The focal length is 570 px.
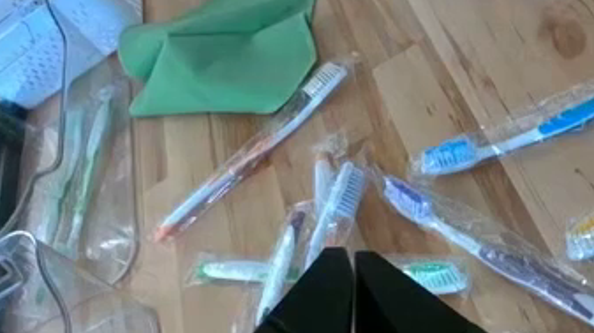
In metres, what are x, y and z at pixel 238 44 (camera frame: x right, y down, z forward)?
(-0.046, -0.097, 0.460)

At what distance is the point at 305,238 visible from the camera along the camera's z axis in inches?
13.13

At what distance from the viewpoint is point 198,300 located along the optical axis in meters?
0.373

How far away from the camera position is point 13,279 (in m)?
0.365

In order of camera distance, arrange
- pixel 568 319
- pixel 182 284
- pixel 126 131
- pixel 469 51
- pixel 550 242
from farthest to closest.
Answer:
1. pixel 126 131
2. pixel 182 284
3. pixel 469 51
4. pixel 550 242
5. pixel 568 319

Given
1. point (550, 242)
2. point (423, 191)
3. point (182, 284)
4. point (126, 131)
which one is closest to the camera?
point (550, 242)

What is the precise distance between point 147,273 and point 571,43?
12.38 inches

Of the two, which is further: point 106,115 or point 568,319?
point 106,115

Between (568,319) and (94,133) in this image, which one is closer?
(568,319)

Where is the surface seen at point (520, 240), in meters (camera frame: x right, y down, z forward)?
(0.110, 0.037, 0.278)

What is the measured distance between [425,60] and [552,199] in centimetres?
13.0

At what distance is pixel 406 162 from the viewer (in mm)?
338

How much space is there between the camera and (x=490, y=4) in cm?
36.3

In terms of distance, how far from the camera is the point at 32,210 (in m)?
0.531

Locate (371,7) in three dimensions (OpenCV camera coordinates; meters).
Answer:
(0.054, -0.116, 0.422)

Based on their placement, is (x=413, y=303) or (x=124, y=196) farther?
(x=124, y=196)

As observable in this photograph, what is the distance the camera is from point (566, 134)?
293mm

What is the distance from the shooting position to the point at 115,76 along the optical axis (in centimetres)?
55.9

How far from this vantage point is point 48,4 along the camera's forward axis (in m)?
0.520

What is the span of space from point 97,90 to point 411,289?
0.529 metres

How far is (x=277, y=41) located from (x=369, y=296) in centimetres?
37.7

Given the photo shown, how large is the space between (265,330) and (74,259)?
0.430 m

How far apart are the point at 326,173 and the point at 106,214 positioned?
0.700 feet
